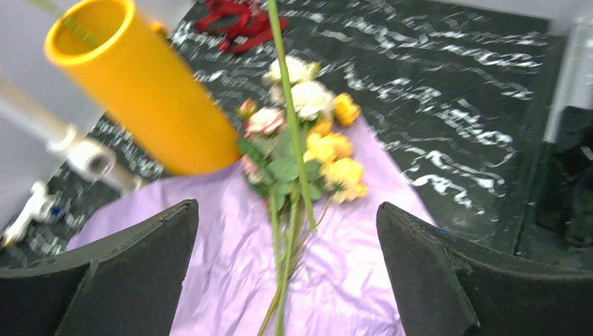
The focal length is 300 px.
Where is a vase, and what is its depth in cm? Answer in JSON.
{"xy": [129, 69], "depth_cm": 27.6}
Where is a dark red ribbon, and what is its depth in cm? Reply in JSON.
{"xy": [252, 27], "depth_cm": 62.3}
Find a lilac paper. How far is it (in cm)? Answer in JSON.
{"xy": [340, 304], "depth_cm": 38.3}
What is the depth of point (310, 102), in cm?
43.5
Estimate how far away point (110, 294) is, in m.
0.078
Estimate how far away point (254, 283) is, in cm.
41.2
